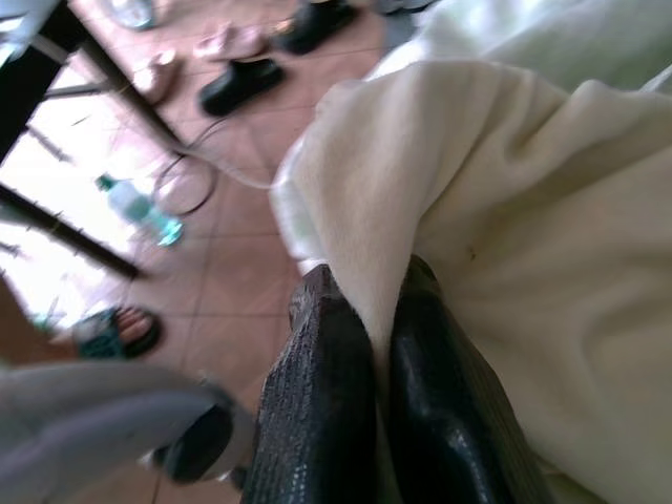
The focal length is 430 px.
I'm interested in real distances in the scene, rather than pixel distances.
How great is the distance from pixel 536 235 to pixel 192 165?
1063 mm

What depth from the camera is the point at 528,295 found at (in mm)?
94

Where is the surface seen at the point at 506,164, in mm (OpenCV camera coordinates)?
(39, -18, 95)

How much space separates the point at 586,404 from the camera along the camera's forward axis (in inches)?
3.22

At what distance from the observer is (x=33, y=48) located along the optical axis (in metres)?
0.670

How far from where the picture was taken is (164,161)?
109.4 cm

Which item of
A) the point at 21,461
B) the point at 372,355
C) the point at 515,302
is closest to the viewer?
the point at 372,355

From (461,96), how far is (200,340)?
0.872m

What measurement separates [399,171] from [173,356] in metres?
0.906

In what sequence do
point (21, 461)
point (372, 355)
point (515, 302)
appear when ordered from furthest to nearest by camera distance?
point (21, 461)
point (515, 302)
point (372, 355)

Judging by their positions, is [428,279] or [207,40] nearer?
[428,279]

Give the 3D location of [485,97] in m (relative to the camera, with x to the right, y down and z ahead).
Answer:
(0.034, -0.034, 0.095)

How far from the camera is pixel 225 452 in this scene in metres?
0.437

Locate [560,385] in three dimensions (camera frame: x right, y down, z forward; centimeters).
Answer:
(4.6, 2.8, 8.5)

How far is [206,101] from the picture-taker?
3.593ft

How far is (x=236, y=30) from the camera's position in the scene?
1185 mm

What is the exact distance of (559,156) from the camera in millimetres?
96

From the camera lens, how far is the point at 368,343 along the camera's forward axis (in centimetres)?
6.2

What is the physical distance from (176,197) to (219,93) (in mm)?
293

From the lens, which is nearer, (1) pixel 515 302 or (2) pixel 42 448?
(1) pixel 515 302

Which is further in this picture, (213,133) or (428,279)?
(213,133)

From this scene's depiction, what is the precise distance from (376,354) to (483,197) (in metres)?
0.050

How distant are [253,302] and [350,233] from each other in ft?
2.758
